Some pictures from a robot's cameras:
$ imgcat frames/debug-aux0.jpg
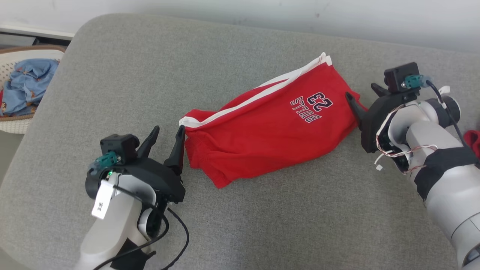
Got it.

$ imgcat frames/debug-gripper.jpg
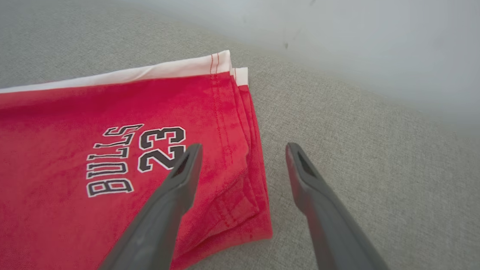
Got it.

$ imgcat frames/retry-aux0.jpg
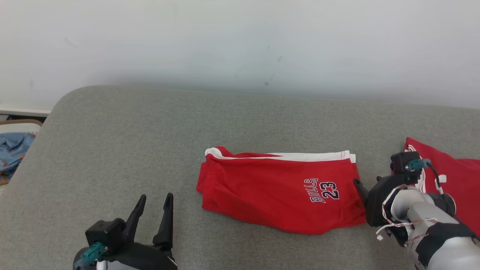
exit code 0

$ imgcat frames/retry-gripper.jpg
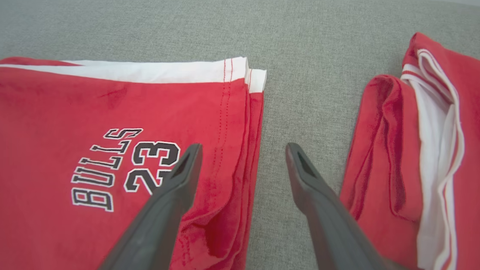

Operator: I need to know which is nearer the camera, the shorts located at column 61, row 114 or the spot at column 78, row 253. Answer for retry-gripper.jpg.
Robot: spot at column 78, row 253
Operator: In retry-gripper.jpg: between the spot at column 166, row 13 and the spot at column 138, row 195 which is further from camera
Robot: spot at column 166, row 13
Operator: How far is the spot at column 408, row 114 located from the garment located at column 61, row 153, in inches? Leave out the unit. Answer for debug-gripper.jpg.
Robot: 10.7
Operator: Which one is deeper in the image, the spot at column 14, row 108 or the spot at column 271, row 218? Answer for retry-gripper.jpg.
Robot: spot at column 14, row 108
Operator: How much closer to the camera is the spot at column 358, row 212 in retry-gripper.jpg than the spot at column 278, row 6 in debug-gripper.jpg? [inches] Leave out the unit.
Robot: 8.1
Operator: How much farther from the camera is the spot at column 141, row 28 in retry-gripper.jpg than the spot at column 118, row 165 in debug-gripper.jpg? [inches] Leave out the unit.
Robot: 2.7
